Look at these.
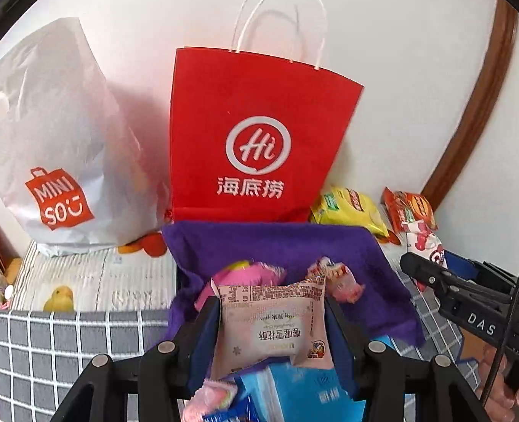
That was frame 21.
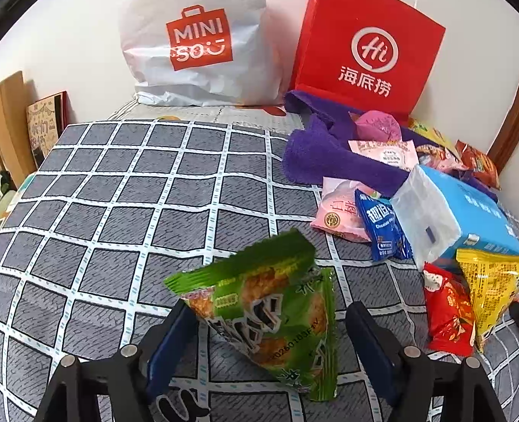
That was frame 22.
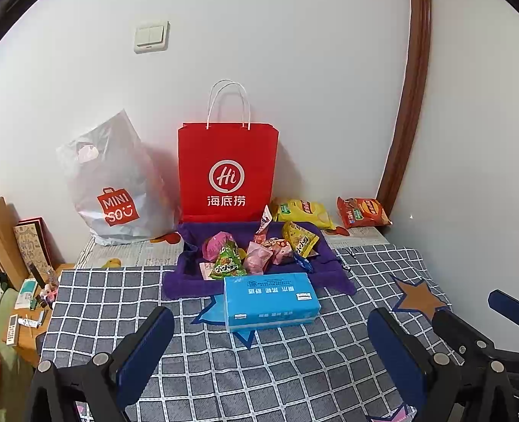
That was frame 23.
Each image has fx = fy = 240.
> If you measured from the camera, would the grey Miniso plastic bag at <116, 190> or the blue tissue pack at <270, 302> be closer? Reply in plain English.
The blue tissue pack sits closer.
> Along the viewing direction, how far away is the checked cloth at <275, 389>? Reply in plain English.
Around 26.3 centimetres.
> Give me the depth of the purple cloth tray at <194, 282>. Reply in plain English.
I'd estimate 39.9 centimetres.
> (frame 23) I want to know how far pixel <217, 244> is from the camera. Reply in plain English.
Somewhere near 47.2 centimetres.
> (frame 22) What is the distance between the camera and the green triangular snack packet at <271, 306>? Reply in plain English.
It's 7.6 centimetres away.
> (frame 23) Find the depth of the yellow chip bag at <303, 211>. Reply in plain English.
Depth: 67.2 centimetres.
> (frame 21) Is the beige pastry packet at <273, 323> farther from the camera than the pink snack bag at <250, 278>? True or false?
False.
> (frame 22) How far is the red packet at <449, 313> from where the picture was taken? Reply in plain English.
Its depth is about 10.7 centimetres.
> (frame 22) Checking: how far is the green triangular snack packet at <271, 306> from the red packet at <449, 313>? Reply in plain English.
approx 13.0 centimetres
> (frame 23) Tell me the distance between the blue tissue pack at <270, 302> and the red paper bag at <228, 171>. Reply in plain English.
Around 32.0 centimetres.
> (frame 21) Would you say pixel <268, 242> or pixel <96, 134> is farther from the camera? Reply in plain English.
That would be pixel <268, 242>.
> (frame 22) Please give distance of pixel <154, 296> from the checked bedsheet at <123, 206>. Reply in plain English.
Roughly 8.1 centimetres.
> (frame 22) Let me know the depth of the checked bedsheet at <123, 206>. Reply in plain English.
15.6 centimetres from the camera.
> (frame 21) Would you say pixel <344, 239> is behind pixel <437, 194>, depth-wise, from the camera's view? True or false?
False.
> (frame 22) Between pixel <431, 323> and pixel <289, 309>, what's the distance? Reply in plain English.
12.0 centimetres
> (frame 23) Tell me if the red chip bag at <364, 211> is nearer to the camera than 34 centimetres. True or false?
False.
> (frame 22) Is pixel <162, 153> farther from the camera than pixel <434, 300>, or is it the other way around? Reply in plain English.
Pixel <162, 153>.
